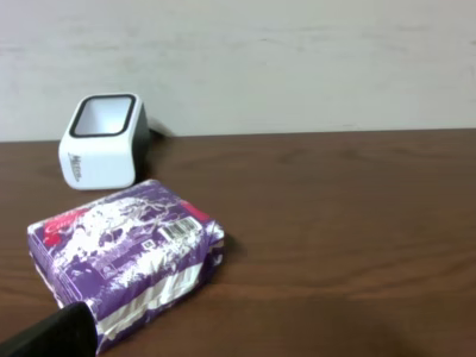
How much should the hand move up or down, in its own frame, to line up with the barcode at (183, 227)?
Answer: down 8.3 cm
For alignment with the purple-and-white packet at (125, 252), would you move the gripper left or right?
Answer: left
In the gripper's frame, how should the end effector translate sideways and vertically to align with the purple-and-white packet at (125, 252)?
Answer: left 11.5 cm / down 8.5 cm
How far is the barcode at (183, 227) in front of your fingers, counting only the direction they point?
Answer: roughly 19.6 cm
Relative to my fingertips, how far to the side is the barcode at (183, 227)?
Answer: left 8.0 cm
